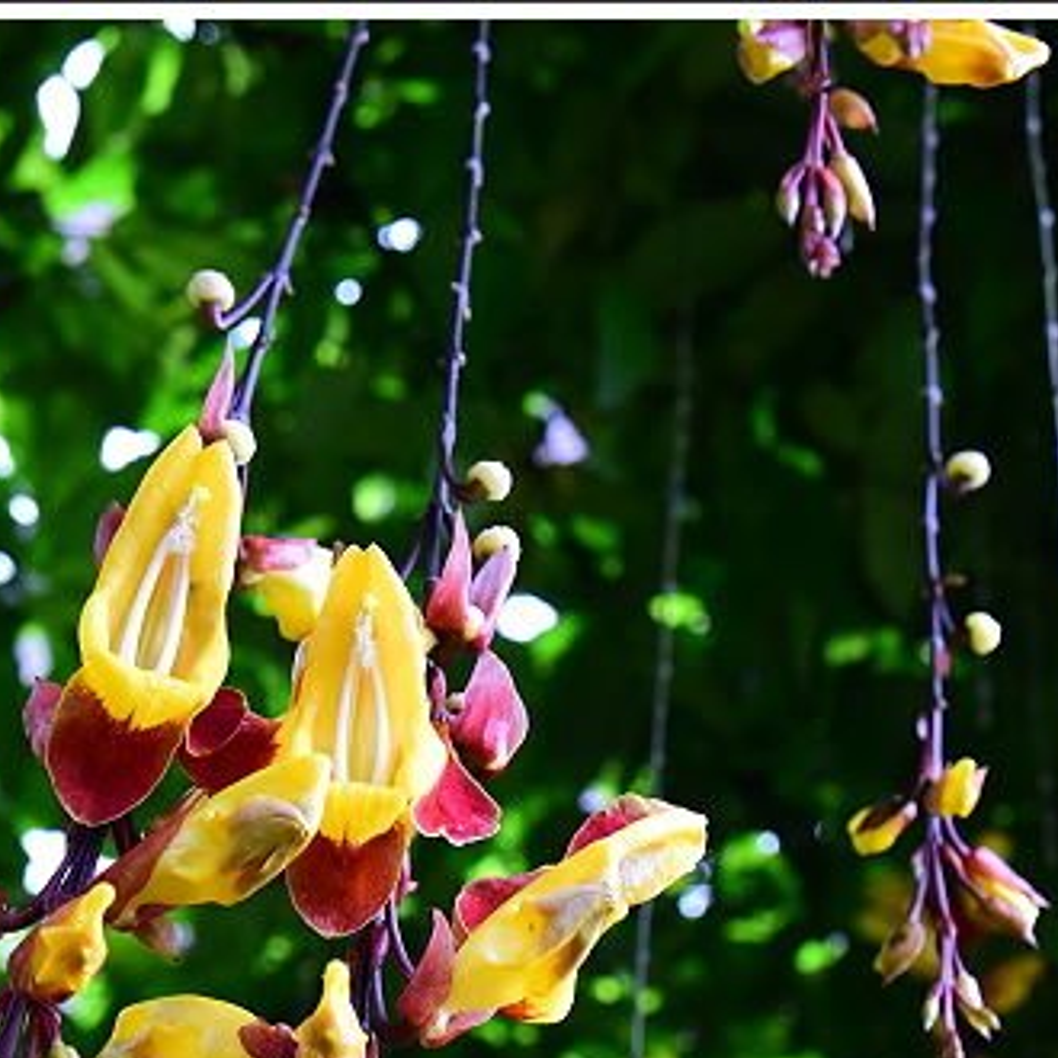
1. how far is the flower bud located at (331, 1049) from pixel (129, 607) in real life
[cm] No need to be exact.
about 7 centimetres
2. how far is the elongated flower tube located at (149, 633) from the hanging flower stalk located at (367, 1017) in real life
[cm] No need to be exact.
about 6 centimetres
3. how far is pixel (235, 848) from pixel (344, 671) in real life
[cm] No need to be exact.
about 3 centimetres
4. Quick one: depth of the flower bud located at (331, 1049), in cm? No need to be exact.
about 39 centimetres
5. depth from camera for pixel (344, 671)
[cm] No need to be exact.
about 42 centimetres
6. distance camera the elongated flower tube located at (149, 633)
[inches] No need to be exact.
about 17 inches
